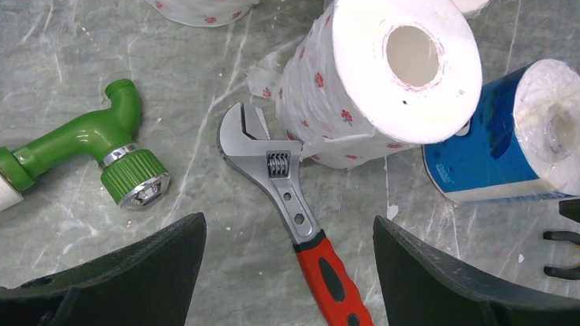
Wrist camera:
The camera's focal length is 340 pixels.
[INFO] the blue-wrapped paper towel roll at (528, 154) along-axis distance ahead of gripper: 9 centimeters.
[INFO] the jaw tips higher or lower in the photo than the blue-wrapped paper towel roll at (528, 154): Lower.
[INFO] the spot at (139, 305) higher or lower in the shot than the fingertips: Lower.
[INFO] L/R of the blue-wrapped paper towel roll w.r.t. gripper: Right.
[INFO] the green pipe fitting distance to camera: 22 centimeters.
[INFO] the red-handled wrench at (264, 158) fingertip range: 13 centimeters.
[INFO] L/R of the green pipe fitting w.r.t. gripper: Left.
